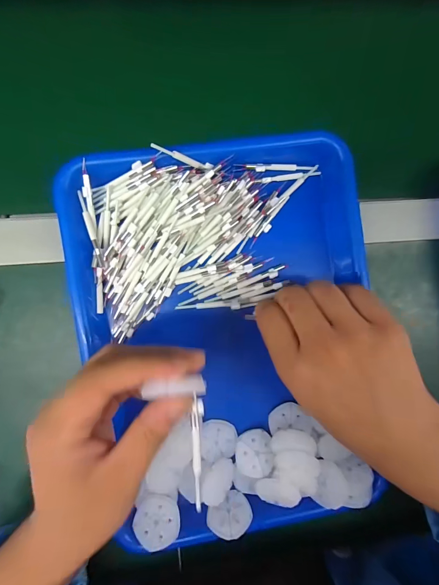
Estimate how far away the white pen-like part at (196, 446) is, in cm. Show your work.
Opposite edges: (198, 397), (195, 508)
Physical size ≈ 6.5 cm
Size in pixels = √((198 − 195)² + (508 − 397)²) = 111 px
Focal length ≈ 310 px
Depth = focal length × physical size / size in pixels = 310 × 6.5 / 111 = 18.2 cm
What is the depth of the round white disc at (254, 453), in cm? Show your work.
Opposite edges: (255, 428), (255, 479)
Physical size ≈ 4.5 cm
Size in pixels = 479 − 428 = 51 px
Depth = focal length × physical size / size in pixels = 310 × 4.5 / 51 = 27.4 cm
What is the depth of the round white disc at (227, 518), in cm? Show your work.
Opposite edges: (210, 531), (248, 501)
Physical size ≈ 4.1 cm
Size in pixels = √((248 − 210)² + (531 − 501)²) = 48 px
Depth = focal length × physical size / size in pixels = 310 × 4.1 / 48 = 26.5 cm
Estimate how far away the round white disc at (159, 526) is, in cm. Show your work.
Opposite edges: (154, 493), (154, 552)
Physical size ≈ 5.0 cm
Size in pixels = 552 − 493 = 59 px
Depth = focal length × physical size / size in pixels = 310 × 5.0 / 59 = 26.3 cm
